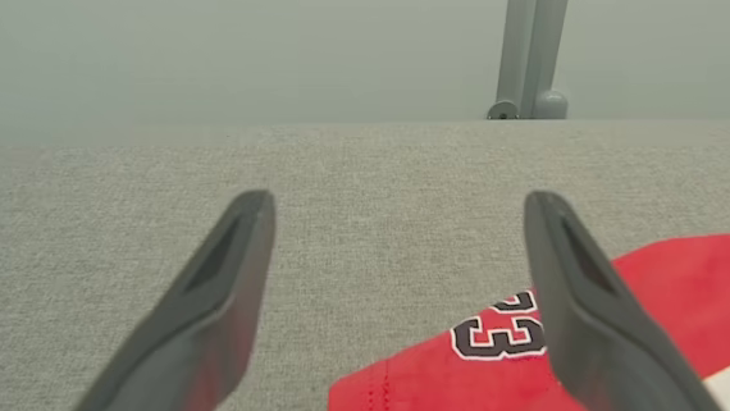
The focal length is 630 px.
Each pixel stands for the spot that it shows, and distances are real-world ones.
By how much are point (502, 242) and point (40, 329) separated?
19.8 centimetres

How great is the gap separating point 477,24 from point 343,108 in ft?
0.57

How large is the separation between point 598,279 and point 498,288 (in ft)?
0.60

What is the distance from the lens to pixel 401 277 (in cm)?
27.1

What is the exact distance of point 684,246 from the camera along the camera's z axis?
0.24 m

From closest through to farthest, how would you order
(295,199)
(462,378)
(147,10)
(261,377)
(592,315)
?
(592,315), (462,378), (261,377), (295,199), (147,10)

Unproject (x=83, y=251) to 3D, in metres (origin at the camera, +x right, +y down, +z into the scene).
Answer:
(-0.128, 0.021, 0.289)

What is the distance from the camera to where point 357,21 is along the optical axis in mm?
658

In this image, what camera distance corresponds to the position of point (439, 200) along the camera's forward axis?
32.1 cm

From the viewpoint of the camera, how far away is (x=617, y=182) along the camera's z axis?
33.9cm

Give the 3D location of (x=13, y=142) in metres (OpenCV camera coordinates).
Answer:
(-0.216, -0.039, 0.387)

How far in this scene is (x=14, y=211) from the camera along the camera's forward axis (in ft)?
1.05

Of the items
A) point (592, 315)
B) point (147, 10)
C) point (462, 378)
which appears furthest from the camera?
point (147, 10)

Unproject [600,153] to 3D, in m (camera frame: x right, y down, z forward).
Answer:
(0.141, -0.032, 0.372)

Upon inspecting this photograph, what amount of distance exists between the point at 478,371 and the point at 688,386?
127mm

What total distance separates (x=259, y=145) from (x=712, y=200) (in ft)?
0.83

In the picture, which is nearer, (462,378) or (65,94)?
(462,378)

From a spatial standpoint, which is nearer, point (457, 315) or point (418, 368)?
point (418, 368)

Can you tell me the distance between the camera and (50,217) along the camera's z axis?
313 mm

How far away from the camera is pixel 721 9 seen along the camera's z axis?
679 mm

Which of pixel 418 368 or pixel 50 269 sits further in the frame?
pixel 50 269

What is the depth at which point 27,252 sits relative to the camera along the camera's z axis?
0.948 ft

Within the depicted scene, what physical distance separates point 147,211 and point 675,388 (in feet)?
0.93
